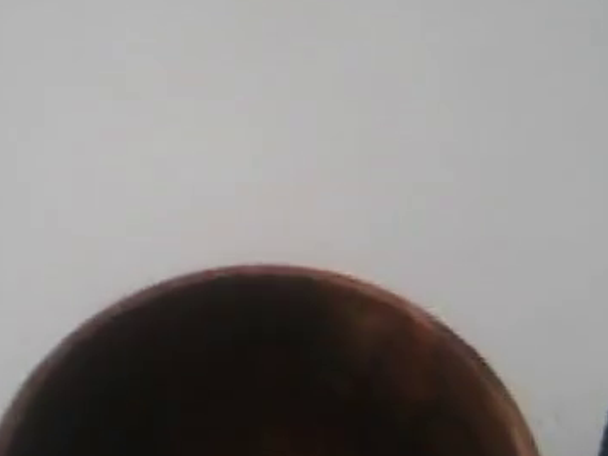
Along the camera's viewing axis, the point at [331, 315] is 117 mm out.
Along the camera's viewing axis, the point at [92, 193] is 241 mm out.
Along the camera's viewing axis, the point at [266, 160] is 258 mm out.
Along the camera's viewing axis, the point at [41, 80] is 287 mm out.
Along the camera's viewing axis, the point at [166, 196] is 242 mm out.
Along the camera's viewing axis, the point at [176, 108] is 278 mm out.
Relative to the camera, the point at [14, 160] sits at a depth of 251 mm.
